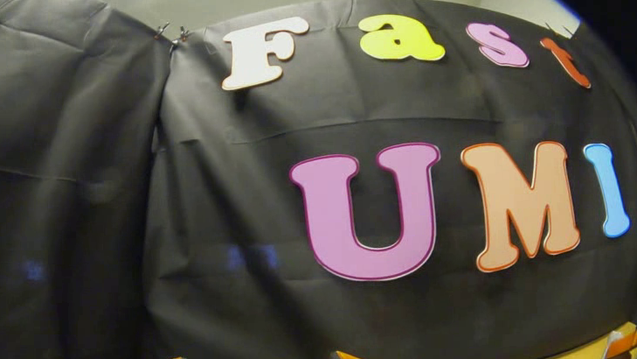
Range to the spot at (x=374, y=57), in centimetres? 70.7
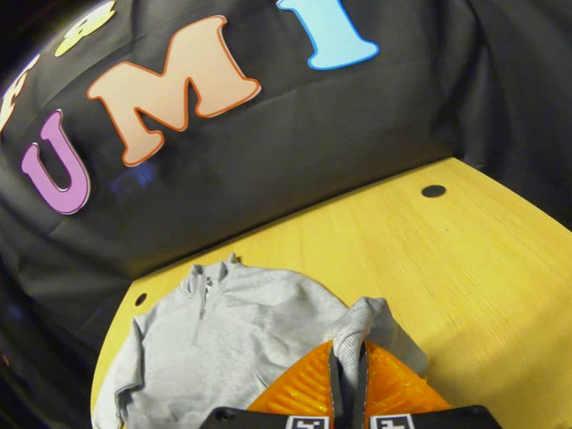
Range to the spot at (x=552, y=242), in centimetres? 23.5
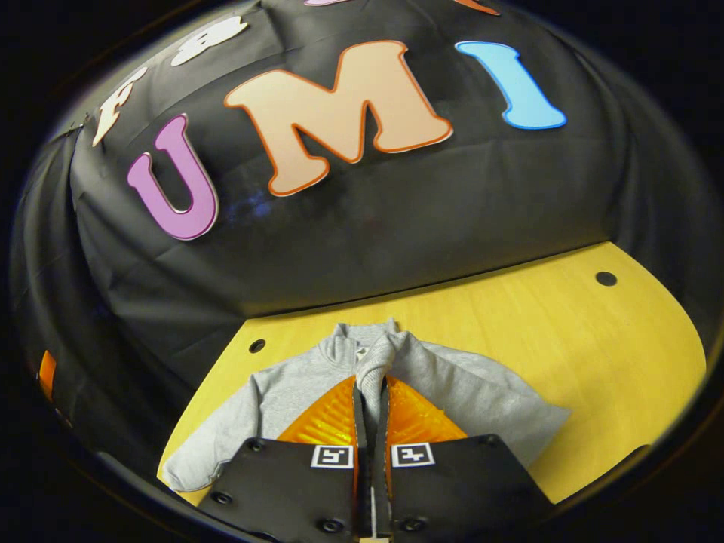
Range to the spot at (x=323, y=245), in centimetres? 52.4
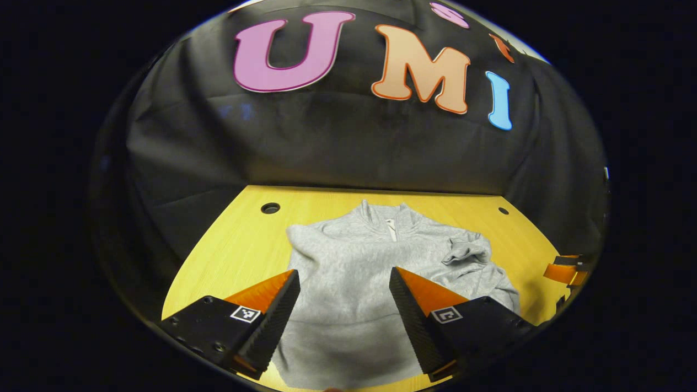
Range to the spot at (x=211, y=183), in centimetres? 43.4
